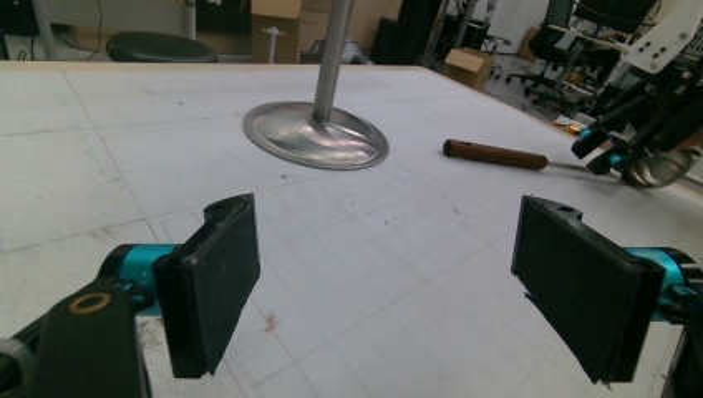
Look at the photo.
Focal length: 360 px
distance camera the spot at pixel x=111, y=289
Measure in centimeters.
6.3 cm.
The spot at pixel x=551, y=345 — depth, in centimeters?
20.7 cm.
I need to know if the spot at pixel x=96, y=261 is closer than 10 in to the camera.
Yes.
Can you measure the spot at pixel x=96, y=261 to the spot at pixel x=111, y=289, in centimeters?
15.3 cm.
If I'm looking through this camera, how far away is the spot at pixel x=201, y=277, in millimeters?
68 mm.
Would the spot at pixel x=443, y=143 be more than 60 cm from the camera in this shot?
No.
